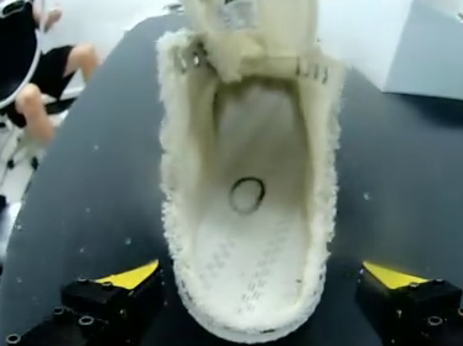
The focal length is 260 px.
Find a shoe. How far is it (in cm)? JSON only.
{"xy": [271, 146], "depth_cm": 20.1}
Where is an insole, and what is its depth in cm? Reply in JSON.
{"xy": [253, 236], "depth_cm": 14.5}
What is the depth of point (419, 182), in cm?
20.7
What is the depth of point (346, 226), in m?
0.169
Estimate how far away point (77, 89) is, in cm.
138.9
